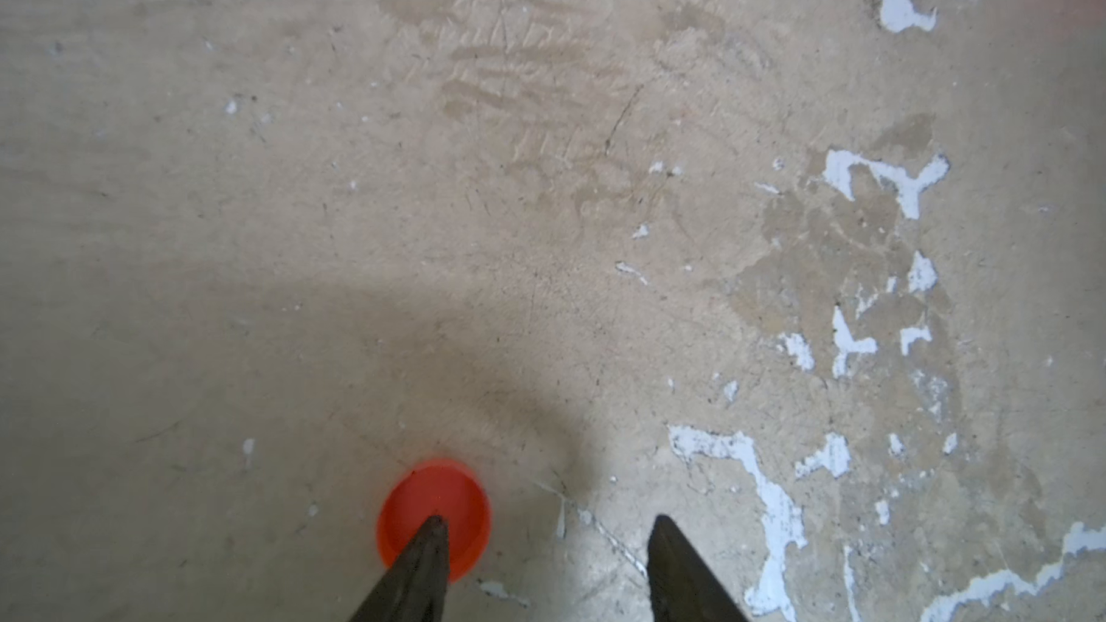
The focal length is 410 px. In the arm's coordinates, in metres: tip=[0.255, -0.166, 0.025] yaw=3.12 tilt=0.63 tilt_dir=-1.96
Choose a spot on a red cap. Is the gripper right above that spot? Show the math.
Red cap: at (434, 492)
Where the gripper would land: (537, 516)
Gap right in the image ≈ -0.027 m
Gap up in the image ≈ 0.008 m
Image right, in the arm's axes = (cos(yaw), sin(yaw)) = (cos(3.12), sin(3.12)) = (-1.000, 0.022)
Image up, in the arm's axes = (-sin(yaw), cos(yaw)) = (-0.022, -1.000)
Move = gap right · image right + gap up · image up = -0.027 · (-1.000, 0.022) + 0.008 · (-0.022, -1.000) = (0.027, -0.009) m
Target = tip + move = (0.255, -0.166) + (0.027, -0.009) = (0.282, -0.175) m
Distance to move = √(0.027² + (-0.009)²) = 0.028 m
Lined up (within 0.02 m)? 0.028 ≥ 0.02, so no
